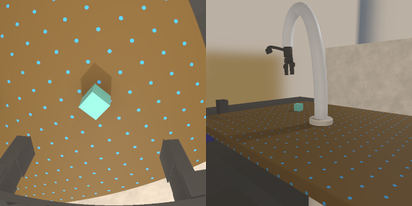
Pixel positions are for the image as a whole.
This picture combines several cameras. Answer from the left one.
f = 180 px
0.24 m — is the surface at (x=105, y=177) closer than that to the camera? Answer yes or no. no
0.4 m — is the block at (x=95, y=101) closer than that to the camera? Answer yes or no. yes
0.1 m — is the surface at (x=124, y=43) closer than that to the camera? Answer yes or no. no
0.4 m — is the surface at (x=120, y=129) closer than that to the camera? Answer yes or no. yes
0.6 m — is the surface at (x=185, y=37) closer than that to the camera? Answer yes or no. yes
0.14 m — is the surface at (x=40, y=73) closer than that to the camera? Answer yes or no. no
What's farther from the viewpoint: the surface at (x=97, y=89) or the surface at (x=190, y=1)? surface at (x=190, y=1)
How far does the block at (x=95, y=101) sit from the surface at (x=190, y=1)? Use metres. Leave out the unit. 0.891
